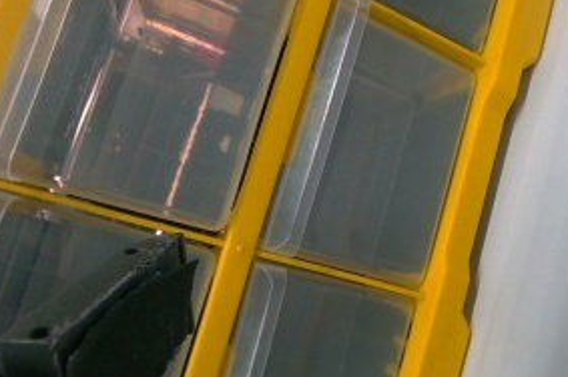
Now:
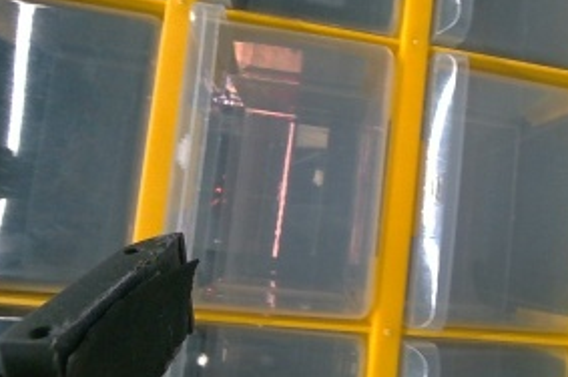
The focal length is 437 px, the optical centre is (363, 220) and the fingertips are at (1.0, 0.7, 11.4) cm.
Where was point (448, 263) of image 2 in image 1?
[313, 192]
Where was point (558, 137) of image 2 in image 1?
[444, 113]
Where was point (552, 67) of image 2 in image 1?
[448, 39]
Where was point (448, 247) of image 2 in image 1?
[316, 176]
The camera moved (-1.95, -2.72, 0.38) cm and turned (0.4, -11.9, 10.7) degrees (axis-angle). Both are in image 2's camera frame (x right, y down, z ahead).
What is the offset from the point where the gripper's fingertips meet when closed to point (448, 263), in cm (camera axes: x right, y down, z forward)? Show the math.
Same point in image 1: (313, 192)
Lens distortion: small
With the camera's turn undone = (313, 192) rotated by (-0.4, 11.9, -10.7) degrees = (400, 196)
Parallax in y = 196 - 263 = -67 px
Pixels from centre = 196 - 220 = -24 px
Depth = (focal length * move down - pixels from centre * move ahead) / parallax = (437 * (-2.72) - (-24) * 0.38) / (-67) = (-1188.64 - (-9.12)) / (-67) = -1179.52 / (-67) = 17.6 cm
Right of the camera = (x - centre x) * depth / focal length = (448 - 363) * 17.6 / 437 = 3.4 cm
Down from the camera = (y - centre y) * depth / focal length = (263 - 220) * 17.6 / 437 = 1.7 cm
From the fingertips = (right, down, depth) - fingertips = (3.4, 1.7, 17.6) - (1.0, 0.7, 11.4) = (2.4, 1.0, 6.2) cm
Would closing now pinch that exact spot? no
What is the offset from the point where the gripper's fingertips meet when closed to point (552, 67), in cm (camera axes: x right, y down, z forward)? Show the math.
Same point in image 1: (448, 39)
Lens distortion: small
With the camera's turn undone = (448, 39) rotated by (-0.4, 11.9, -10.7) degrees = (509, 10)
Parallax in y = 10 - 67 = -57 px
Pixels from centre = 10 - 220 = -210 px
Depth = (focal length * move down - pixels from centre * move ahead) / parallax = (437 * (-2.72) - (-210) * 0.38) / (-57) = (-1188.64 - (-79.8)) / (-57) = -1108.84 / (-57) = 19.5 cm
Right of the camera = (x - centre x) * depth / focal length = (552 - 363) * 19.5 / 437 = 8.4 cm
Down from the camera = (y - centre y) * depth / focal length = (67 - 220) * 19.5 / 437 = -6.8 cm
From the fingertips = (right, down, depth) - fingertips = (8.4, -6.8, 19.5) - (1.0, 0.7, 11.4) = (7.4, -7.5, 8.1) cm
Would closing now pinch that exact spot? no
